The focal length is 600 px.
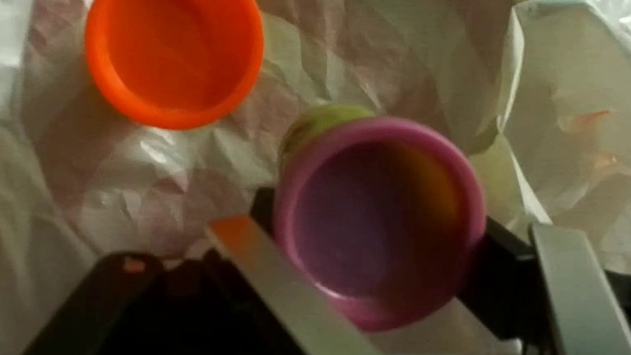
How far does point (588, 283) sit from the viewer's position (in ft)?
0.372

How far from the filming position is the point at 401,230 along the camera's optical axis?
0.146 metres

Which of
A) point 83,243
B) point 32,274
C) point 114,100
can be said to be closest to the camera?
point 114,100

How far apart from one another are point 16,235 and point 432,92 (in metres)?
0.161

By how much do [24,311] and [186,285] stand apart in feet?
0.356

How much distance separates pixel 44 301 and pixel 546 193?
17.3 centimetres

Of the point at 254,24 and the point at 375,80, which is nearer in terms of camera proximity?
the point at 254,24

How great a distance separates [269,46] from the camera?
0.738 feet

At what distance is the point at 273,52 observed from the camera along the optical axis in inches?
8.88

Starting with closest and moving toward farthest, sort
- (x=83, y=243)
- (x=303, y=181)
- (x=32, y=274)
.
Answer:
1. (x=303, y=181)
2. (x=32, y=274)
3. (x=83, y=243)

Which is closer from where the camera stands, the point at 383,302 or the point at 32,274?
the point at 383,302

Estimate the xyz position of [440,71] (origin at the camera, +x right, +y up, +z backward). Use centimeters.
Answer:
(4.8, 4.2, -24.0)

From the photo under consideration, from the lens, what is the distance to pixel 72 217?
8.77 inches

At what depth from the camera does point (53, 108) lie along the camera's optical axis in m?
0.212

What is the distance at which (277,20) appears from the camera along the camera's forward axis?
0.731ft

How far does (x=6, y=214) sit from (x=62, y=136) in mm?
38

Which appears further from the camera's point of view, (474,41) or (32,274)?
(474,41)

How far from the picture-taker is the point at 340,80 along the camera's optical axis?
0.233 m

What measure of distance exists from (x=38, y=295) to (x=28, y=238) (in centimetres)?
1.9

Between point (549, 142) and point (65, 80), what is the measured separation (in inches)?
6.66

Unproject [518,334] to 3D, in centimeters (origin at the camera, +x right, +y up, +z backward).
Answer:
(3.9, -3.1, -12.6)

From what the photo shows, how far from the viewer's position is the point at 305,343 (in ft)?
0.299

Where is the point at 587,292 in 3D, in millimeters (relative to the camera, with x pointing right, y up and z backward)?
(46, -19, -111)
